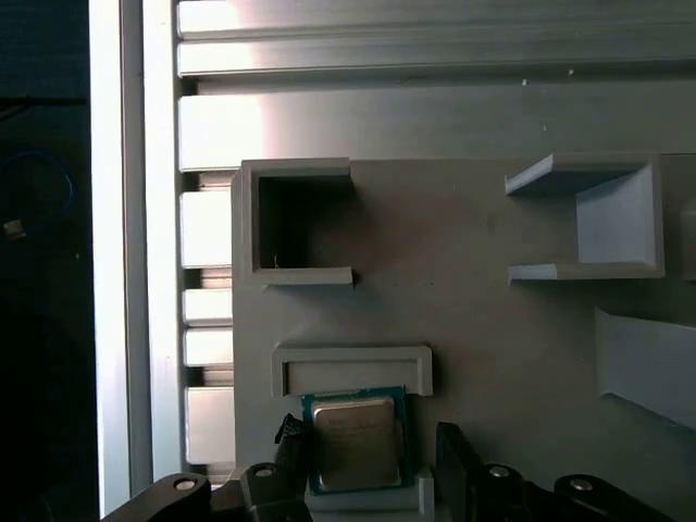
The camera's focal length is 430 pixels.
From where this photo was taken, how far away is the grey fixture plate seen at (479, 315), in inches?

6.6 inches

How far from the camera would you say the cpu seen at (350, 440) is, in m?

0.153 metres

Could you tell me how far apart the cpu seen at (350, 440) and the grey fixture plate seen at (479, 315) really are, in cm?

6.7 centimetres

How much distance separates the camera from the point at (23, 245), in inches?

41.0 inches

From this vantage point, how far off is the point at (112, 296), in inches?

6.9 inches

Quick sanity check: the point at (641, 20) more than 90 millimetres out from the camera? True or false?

true

